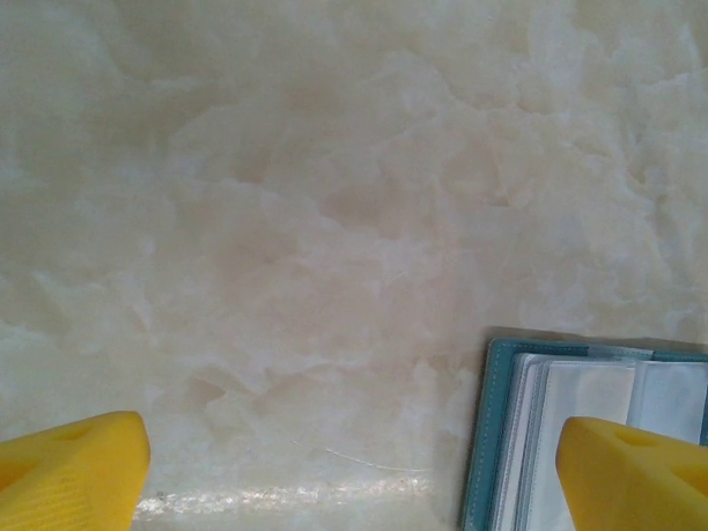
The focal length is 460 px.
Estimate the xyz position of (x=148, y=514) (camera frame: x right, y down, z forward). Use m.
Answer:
(-0.073, 0.089, 0.159)

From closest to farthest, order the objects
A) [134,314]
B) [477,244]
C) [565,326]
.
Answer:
[134,314]
[477,244]
[565,326]

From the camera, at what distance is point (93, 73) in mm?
145

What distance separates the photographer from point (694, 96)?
24.3cm

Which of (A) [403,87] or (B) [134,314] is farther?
(A) [403,87]

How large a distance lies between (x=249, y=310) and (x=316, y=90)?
86 mm

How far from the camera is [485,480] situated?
0.663ft

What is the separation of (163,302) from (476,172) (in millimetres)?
137

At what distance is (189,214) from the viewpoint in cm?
15.8

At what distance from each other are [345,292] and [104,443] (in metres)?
0.112

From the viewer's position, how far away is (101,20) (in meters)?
0.145

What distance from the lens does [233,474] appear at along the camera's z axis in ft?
0.554

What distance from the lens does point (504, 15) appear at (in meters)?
0.198

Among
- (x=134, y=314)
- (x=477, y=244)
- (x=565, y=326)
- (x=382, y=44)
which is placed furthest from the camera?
(x=565, y=326)

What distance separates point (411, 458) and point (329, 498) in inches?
1.53

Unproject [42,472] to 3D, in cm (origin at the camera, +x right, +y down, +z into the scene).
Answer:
(-4.6, 3.1, 6.5)

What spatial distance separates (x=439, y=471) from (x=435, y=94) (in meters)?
0.163

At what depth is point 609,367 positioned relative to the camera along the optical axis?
0.215 meters

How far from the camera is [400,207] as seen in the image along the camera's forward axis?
187mm

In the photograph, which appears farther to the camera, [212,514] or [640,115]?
[640,115]

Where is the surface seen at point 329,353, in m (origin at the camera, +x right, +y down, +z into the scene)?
(-0.010, 0.035, 0.179)

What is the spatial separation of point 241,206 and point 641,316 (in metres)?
0.212

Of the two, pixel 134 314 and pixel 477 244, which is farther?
pixel 477 244
